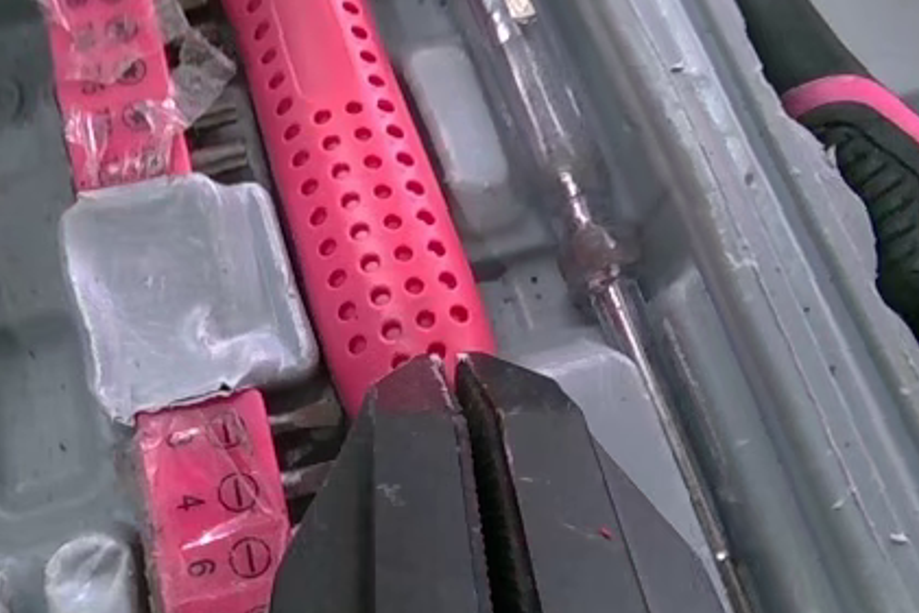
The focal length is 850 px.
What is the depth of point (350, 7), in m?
0.124
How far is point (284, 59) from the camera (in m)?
0.120
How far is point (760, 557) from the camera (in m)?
0.097
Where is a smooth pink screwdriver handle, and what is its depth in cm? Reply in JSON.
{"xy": [387, 275], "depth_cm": 10.9}
